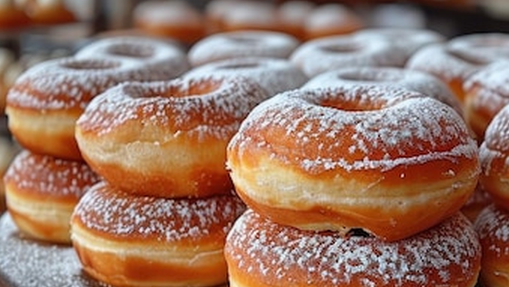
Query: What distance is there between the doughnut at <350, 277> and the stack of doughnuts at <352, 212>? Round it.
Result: approx. 0.02 meters
